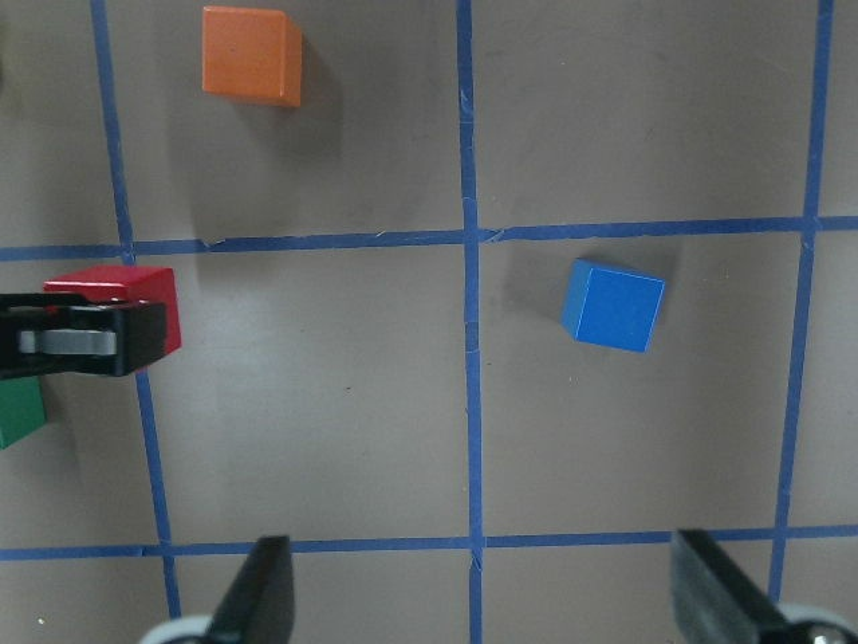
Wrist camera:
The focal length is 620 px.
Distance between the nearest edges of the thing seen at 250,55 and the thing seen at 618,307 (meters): 0.208 meters
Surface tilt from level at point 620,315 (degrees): 2 degrees
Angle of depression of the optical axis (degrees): 78 degrees
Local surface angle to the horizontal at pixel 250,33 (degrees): 3 degrees
